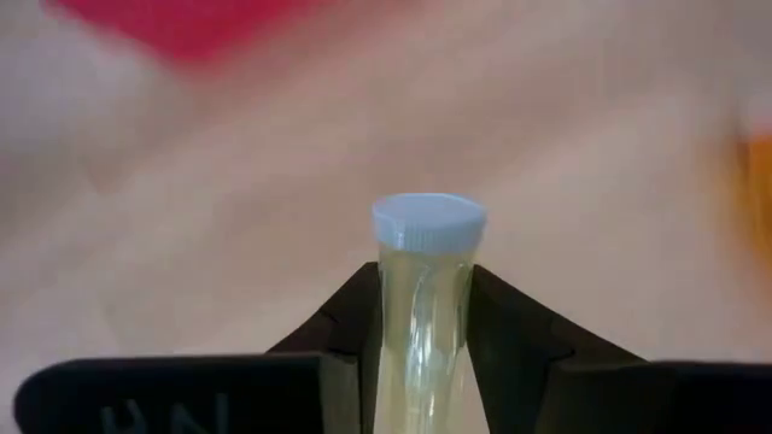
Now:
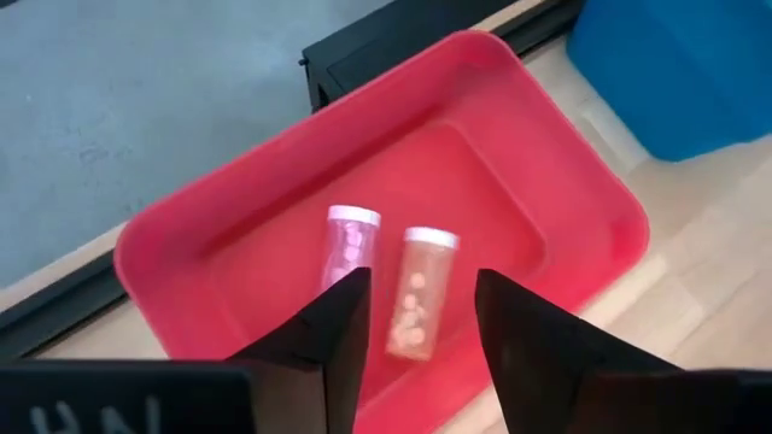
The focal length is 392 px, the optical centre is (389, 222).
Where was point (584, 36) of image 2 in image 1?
out of view
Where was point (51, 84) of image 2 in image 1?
out of view
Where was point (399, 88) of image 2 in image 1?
out of view
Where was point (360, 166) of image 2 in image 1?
out of view
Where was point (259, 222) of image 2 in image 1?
out of view
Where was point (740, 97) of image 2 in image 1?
out of view
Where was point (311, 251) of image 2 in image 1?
out of view
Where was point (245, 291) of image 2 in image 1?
out of view
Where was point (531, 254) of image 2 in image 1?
out of view
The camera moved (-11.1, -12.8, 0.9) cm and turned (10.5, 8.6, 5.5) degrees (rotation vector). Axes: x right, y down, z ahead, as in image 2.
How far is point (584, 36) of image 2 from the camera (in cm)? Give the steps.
Match in image 1: out of view, so can't triangulate
Depth by eye ≈ 23.7 cm
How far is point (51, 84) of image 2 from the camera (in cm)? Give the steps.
Match in image 1: out of view, so can't triangulate
Depth by eye ≈ 94.2 cm
